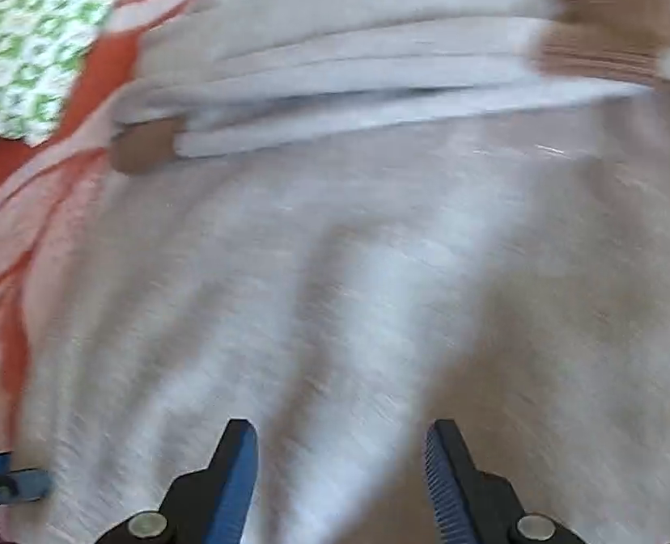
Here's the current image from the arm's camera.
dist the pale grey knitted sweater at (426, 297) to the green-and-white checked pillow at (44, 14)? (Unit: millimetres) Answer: I get 614 mm.
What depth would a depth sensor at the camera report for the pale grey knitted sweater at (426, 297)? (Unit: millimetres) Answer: Roughly 197 mm.
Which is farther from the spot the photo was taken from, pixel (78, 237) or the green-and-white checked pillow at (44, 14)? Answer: The green-and-white checked pillow at (44, 14) is farther.
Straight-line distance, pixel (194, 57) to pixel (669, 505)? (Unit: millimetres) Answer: Around 332 mm, point to point.
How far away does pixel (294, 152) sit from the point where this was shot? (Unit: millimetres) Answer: That's 267 mm.
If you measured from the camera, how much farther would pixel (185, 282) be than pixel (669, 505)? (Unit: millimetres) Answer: Around 154 mm deeper.
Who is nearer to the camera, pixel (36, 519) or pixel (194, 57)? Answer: Pixel (36, 519) is closer to the camera.
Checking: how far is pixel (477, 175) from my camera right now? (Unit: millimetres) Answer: Maybe 213 mm.
